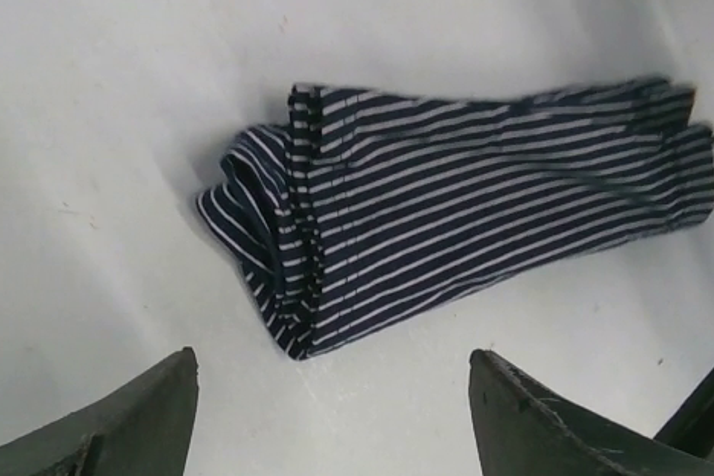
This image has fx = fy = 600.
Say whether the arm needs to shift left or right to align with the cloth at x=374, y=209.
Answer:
right
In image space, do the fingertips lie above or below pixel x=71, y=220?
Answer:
below
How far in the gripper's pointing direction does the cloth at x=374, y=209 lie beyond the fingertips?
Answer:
roughly 10.2 centimetres
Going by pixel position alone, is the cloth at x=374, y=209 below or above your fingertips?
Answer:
above
